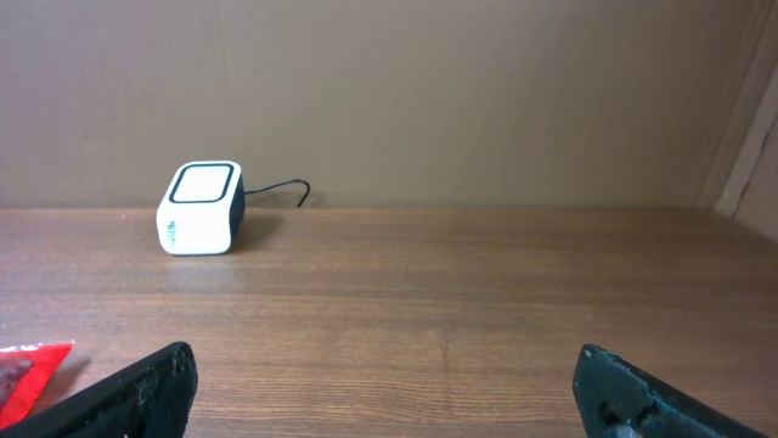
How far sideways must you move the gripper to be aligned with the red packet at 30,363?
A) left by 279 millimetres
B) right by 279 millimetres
A
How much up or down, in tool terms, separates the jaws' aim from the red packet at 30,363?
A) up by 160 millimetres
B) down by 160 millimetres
B
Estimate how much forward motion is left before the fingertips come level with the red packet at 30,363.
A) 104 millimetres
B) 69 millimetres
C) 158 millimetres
C
